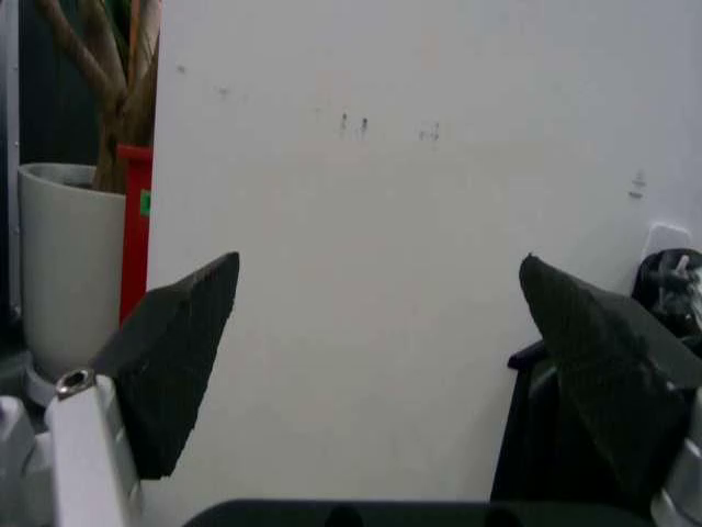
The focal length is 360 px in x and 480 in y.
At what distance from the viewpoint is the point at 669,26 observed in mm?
445

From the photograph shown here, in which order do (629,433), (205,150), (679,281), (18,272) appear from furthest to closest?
(18,272)
(205,150)
(679,281)
(629,433)

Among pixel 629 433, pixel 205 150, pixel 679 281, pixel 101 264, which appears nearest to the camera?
pixel 629 433

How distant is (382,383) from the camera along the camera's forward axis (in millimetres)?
555

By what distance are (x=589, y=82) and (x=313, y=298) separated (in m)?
0.442

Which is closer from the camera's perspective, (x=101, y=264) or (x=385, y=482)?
(x=385, y=482)

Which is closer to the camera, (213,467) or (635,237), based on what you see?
(635,237)

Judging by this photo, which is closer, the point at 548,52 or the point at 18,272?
the point at 548,52

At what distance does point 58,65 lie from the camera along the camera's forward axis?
1038 millimetres

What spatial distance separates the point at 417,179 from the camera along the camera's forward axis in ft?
1.678

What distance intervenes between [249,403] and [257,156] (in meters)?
0.303

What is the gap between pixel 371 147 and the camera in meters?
0.516

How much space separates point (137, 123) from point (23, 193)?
0.270 m

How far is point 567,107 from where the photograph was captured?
0.472m

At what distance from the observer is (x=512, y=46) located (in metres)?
0.473

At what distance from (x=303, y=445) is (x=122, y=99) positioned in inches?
32.52

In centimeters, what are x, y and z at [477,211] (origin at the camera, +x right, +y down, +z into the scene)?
(18.4, -5.6, 50.4)

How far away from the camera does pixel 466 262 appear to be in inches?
20.26

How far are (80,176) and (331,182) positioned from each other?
0.946m

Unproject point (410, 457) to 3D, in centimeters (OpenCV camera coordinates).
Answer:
(9.9, 23.0, 56.2)

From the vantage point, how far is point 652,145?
0.462m

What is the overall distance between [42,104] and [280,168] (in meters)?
0.944

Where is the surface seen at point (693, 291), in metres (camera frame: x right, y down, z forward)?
(0.420, 0.025, 0.429)
